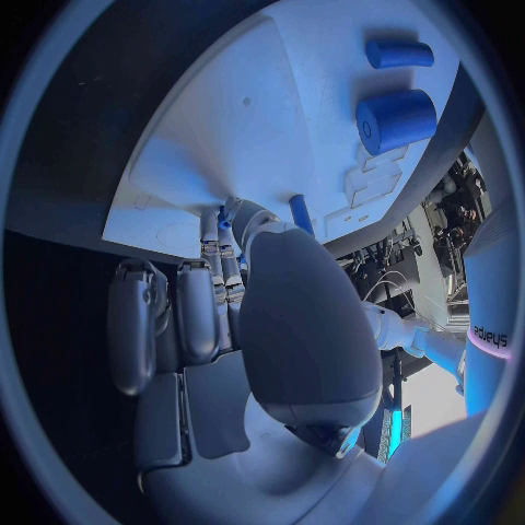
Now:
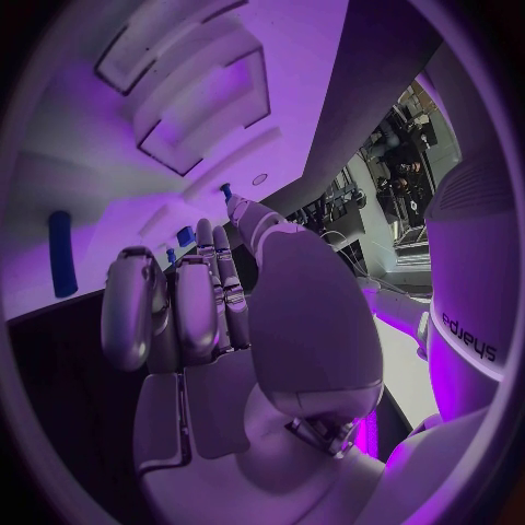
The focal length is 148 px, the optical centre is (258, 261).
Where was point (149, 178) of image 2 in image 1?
[325, 199]
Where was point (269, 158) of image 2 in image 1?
[373, 205]
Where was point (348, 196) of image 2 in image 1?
[405, 242]
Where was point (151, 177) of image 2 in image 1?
[326, 199]
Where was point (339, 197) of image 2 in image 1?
[397, 242]
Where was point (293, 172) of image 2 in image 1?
[377, 215]
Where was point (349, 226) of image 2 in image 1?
[404, 274]
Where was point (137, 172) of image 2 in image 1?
[325, 194]
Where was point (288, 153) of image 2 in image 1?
[380, 204]
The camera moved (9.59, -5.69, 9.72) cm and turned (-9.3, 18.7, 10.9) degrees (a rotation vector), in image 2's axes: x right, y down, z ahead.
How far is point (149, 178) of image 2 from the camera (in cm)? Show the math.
Match in image 1: (325, 199)
Lens distortion: too large to triangulate
Depth ≈ 8.7 cm
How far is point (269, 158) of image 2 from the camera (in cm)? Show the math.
Match in image 1: (373, 205)
Lens distortion: too large to triangulate
Depth ≈ 14.7 cm
